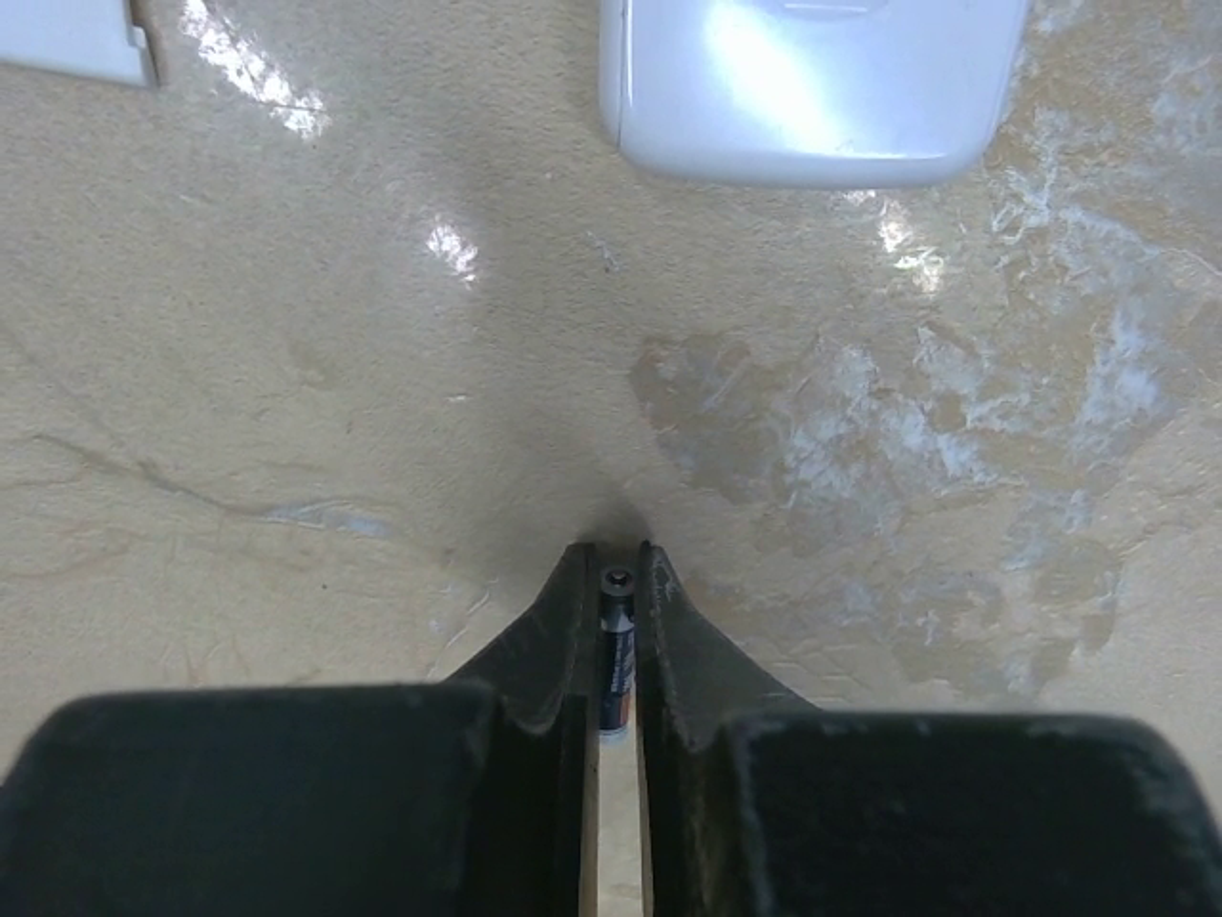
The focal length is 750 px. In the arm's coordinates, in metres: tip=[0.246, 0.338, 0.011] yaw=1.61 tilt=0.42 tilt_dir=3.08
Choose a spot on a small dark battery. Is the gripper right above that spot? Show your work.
Small dark battery: pixel (617, 591)
Spot straight below the gripper: (618, 555)
Offset right in the image ≈ -0.001 m
Offset up in the image ≈ 0.008 m (measured in the arm's xy plane; from this camera angle, the point appears below the landing spot)
Image right, in the arm's axes = (cos(yaw), sin(yaw)) = (cos(1.61), sin(1.61)) = (-0.039, 0.999)
Image up, in the arm's axes = (-sin(yaw), cos(yaw)) = (-0.999, -0.039)
Move = offset right × image right + offset up × image up = -0.001 × (-0.039, 0.999) + 0.008 × (-0.999, -0.039) = (-0.008, -0.001) m
Goal = tip + move = (0.246, 0.338) + (-0.008, -0.001) = (0.238, 0.337) m
Length of the move = √((-0.008)² + (-0.001)²) = 0.008 m
Lined up (within 0.02 m)? 0.008 < 0.02, so yes
